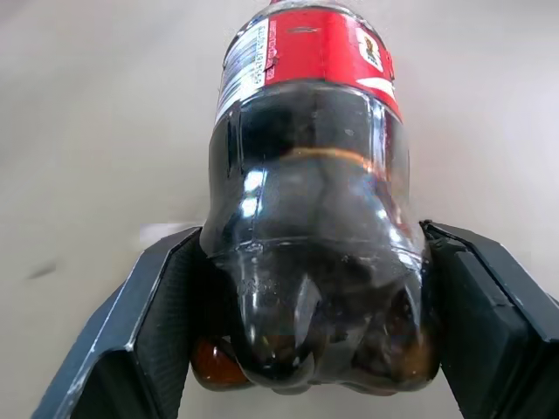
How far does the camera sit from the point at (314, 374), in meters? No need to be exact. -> 0.07 m
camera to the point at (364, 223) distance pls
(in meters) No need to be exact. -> 0.07 m
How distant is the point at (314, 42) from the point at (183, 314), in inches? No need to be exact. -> 3 in
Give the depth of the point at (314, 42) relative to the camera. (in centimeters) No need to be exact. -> 10 cm
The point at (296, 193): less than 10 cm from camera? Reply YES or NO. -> YES
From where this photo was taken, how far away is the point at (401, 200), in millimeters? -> 83 mm
